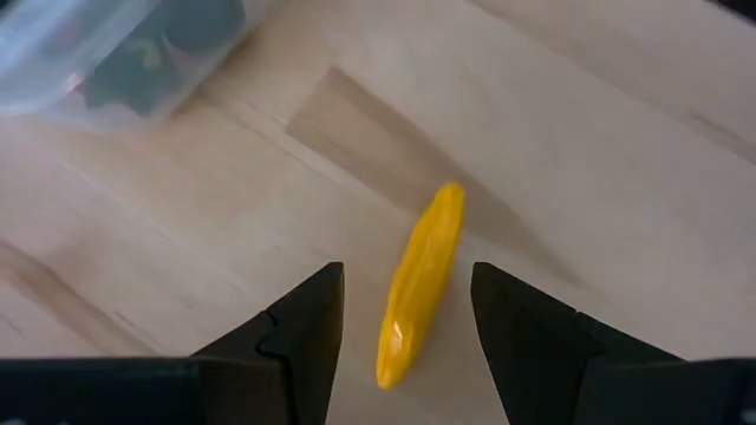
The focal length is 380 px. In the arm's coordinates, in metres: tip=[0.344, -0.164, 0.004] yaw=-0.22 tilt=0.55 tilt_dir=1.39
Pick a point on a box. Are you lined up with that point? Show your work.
Box: at (71, 47)
Going straight down, the gripper lands at: (414, 283)
Offset right in the image ≈ -0.072 m
Offset up in the image ≈ 0.045 m
Image right, in the arm's axes = (cos(yaw), sin(yaw)) = (cos(-0.22), sin(-0.22)) = (0.976, -0.218)
Image up, in the arm's axes = (-sin(yaw), cos(yaw)) = (0.218, 0.976)
Move = offset right · image right + offset up · image up = -0.072 · (0.976, -0.218) + 0.045 · (0.218, 0.976) = (-0.060, 0.060) m
New position = tip + move = (0.344, -0.164) + (-0.060, 0.060) = (0.284, -0.104) m
Length of the move = √((-0.060)² + 0.060²) = 0.085 m
Lined up (within 0.02 m)? 0.085 ≥ 0.02, so no
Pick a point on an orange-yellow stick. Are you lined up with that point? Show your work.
Orange-yellow stick: at (421, 283)
Going straight down, the gripper lands at: (414, 283)
Offset right in the image ≈ 0.002 m
Offset up in the image ≈ -0.001 m
Image right, in the arm's axes = (cos(yaw), sin(yaw)) = (cos(-0.22), sin(-0.22)) = (0.976, -0.218)
Image up, in the arm's axes = (-sin(yaw), cos(yaw)) = (0.218, 0.976)
Move = offset right · image right + offset up · image up = 0.002 · (0.976, -0.218) + (-0.001) · (0.218, 0.976) = (0.002, -0.001) m
New position = tip + move = (0.344, -0.164) + (0.002, -0.001) = (0.346, -0.165) m
Length of the move = √(0.002² + (-0.001)²) = 0.002 m
Lined up (within 0.02 m)? 0.002 < 0.02, so yes
